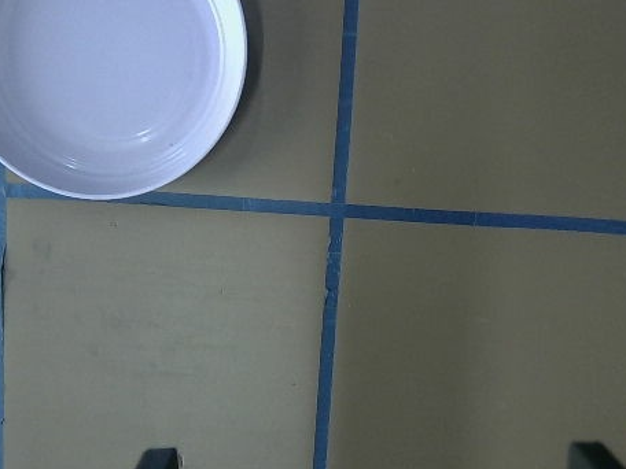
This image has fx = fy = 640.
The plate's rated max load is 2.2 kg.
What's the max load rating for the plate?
The plate is rated for a max load of 2.2 kg.
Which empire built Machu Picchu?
The Inca Empire.
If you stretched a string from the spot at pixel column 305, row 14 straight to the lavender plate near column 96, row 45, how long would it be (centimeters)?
14.5
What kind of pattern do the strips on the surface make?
The blue strips cross each other to form a grid.
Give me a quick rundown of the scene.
A pale, round plate sits in the upper left, partly cut off by the frame, on a flat brownish surface. Blue strips divide the surface into rectangular sections, which are otherwise empty. Two dark tips, probably the gripper's, poke in along the bottom edge.
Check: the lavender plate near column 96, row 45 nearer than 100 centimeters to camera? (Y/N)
Y
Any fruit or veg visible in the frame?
No, none visible.
